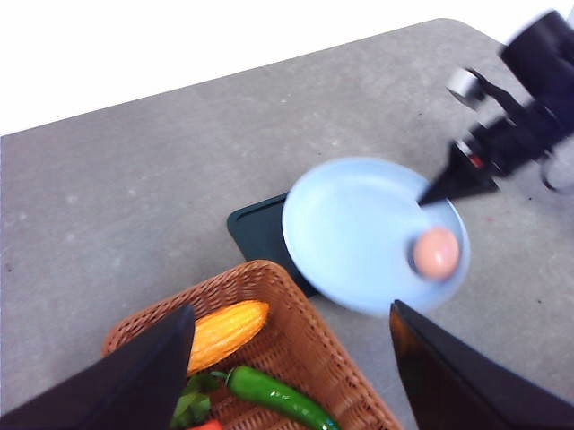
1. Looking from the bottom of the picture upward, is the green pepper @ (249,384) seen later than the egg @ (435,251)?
No
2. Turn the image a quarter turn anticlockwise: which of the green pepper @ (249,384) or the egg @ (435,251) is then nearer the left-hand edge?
The egg
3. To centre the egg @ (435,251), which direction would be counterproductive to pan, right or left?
Left
